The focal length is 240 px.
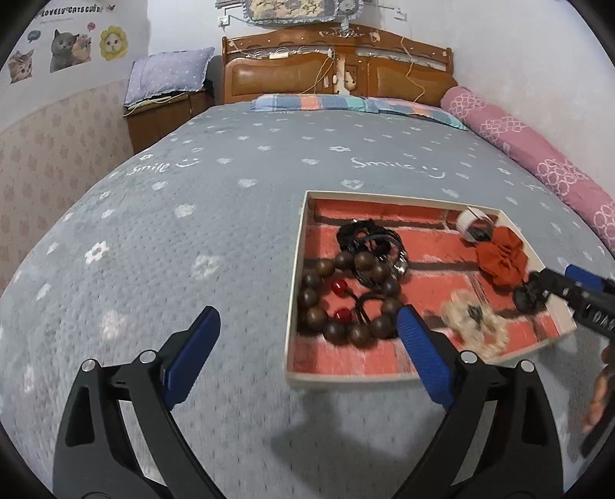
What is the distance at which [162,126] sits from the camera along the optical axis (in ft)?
4.132

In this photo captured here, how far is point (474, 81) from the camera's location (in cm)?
107.3

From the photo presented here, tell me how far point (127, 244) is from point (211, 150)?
0.402 metres

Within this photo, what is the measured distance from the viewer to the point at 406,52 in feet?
4.017

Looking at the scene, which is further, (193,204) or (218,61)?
(218,61)

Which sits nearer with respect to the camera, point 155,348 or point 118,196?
point 155,348

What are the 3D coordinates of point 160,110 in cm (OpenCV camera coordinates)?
(-99.0, -90.7, 118.4)

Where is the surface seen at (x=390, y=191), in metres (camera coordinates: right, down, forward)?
(0.144, -0.093, 0.388)

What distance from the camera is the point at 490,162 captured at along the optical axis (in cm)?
62.8

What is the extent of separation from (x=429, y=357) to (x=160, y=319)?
221 mm

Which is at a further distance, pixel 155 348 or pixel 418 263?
pixel 418 263

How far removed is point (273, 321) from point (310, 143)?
0.539 meters

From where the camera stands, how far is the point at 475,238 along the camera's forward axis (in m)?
0.270

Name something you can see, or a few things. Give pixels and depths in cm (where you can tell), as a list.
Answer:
- cream scrunchie (475, 326): 15.6 cm
- wooden bead bracelet (338, 303)
- grey bedspread (192, 230): 29.7 cm

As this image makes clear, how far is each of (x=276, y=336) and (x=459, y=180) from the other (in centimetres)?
52.1

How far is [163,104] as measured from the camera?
115.4 cm

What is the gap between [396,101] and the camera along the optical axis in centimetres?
120.4

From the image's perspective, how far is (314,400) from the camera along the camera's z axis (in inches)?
5.79
